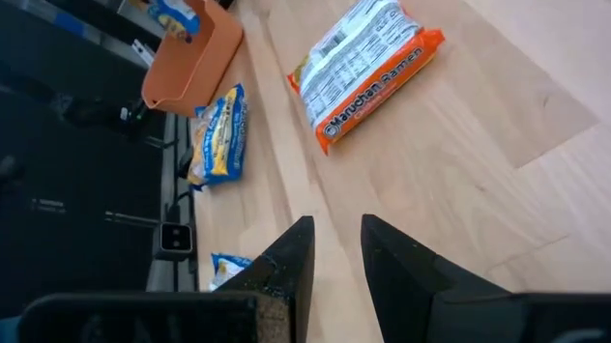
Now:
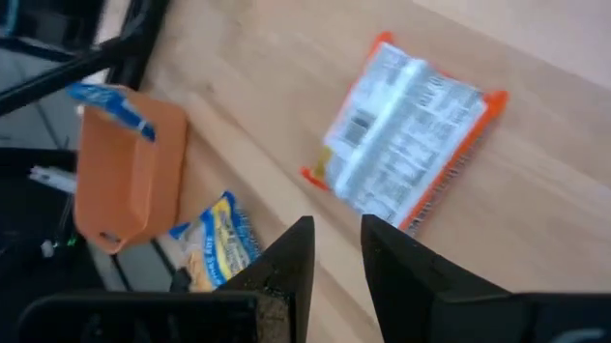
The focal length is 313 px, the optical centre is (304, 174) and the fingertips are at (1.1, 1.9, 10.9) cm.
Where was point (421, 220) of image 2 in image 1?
[341, 121]
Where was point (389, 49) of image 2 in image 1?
out of view
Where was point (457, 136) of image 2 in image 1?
[386, 55]
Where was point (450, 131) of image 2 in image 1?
[383, 50]
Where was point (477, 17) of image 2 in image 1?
out of view
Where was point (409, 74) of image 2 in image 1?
[380, 7]
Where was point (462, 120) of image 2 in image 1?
[395, 42]
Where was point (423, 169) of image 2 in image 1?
[356, 77]
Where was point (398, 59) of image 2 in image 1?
out of view
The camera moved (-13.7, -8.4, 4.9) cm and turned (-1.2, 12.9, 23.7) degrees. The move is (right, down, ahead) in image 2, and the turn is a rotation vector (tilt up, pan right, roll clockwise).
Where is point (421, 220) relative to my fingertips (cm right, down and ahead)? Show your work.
In image 1: (341, 121)
Lens distortion: small
Corrected for the turn = (341, 121) rotated by (1.2, -12.9, -23.7) degrees = (246, 118)
Parallax in x = 246 - 421 = -175 px
Pixels from centre = 246 - 304 = -58 px
Depth = (focal length * move right - pixels from centre * move ahead) / parallax = (313 * (-13.7) - (-58) * 4.9) / (-175) = (-4288.1 - (-284.2)) / (-175) = -4003.9 / (-175) = 22.9 cm
Right of the camera = (x - centre x) * depth / focal length = (421 - 304) * 22.9 / 313 = 8.6 cm
Down from the camera = (y - centre y) * depth / focal length = (220 - 174) * 22.9 / 313 = 3.4 cm
From the fingertips = (right, down, depth) - fingertips = (8.6, 3.4, 22.9) - (1.1, 1.9, 10.9) = (7.5, 1.5, 12.0) cm
Would closing now pinch that exact spot? no
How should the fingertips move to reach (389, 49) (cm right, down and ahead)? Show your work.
In image 1: out of view, so can't triangulate
Estimated depth ~ 23.8 cm
Right of the camera = (x - centre x) * depth / focal length = (389 - 304) * 23.8 / 313 = 6.5 cm
Down from the camera = (y - centre y) * depth / focal length = (49 - 174) * 23.8 / 313 = -9.5 cm
From the fingertips = (right, down, depth) - fingertips = (6.5, -9.5, 23.8) - (1.1, 1.9, 10.9) = (5.4, -11.4, 12.9) cm
Would closing now pinch that exact spot? no
